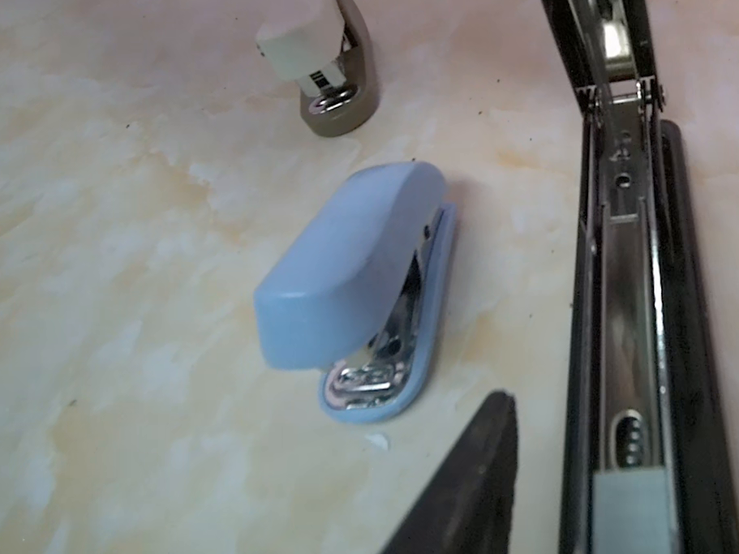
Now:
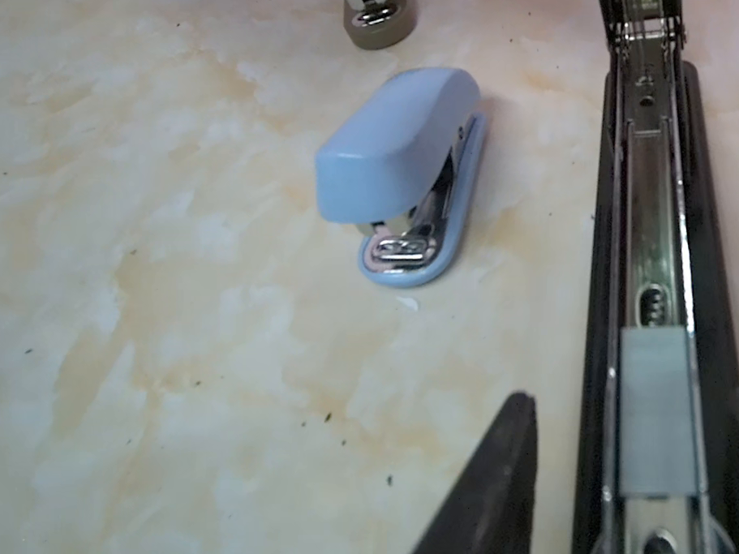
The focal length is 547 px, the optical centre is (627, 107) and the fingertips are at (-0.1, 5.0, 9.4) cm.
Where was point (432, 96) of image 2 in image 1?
[389, 201]
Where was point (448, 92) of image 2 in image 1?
[406, 193]
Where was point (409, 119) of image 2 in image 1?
[361, 236]
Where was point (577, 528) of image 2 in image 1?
out of view
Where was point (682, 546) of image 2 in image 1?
out of view
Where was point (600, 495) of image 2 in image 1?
out of view
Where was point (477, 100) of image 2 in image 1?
[444, 190]
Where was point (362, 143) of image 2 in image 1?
[307, 277]
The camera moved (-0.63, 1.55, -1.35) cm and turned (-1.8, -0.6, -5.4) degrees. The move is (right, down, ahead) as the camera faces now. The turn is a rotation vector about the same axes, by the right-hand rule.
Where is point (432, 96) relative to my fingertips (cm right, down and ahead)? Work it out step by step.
Match in image 1: (389, 201)
Lens distortion: small, but non-square pixels can throw off triangulation
Estimated depth: about 15.3 cm
Right of the camera = (x - centre x) * depth / focal length = (432 - 627) * 15.3 / 547 = -5.5 cm
Down from the camera = (y - centre y) * depth / focal length = (96 - 107) * 15.3 / 547 = -0.3 cm
From the fingertips = (right, down, depth) - fingertips = (-5.5, -0.3, 15.3) - (-0.1, 5.0, 9.4) = (-5.4, -5.3, 5.9) cm
If I closed now, would that point be between the fingertips? no
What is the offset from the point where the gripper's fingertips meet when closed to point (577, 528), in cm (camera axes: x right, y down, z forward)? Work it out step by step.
Match in image 1: out of view, so can't triangulate
Estimated depth: about 9.0 cm
Right of the camera: about -0.8 cm
Down from the camera: about 6.5 cm
From the fingertips = (right, down, depth) - fingertips = (-0.8, 6.5, 9.0) - (-0.1, 5.0, 9.4) = (-0.7, 1.5, -0.4) cm
If I closed now, would that point be between the fingertips? maybe
